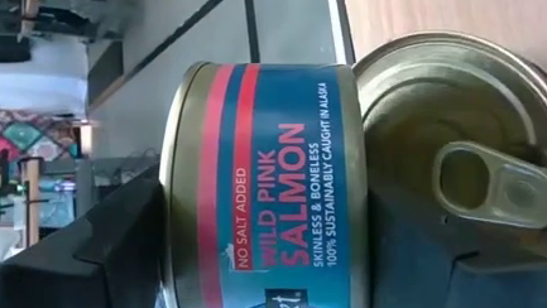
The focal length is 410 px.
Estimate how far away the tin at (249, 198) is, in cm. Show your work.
Physical size ≈ 4.1 cm
Edges: (167, 200), (366, 197)
Size in pixels = √((366 − 167)² + (200 − 197)²) = 199 px
Depth = focal length × physical size ÷ size in pixels = 410 × 4.1 ÷ 199 = 8.4 cm
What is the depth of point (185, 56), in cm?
253.2
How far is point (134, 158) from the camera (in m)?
3.141
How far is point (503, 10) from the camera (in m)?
0.143
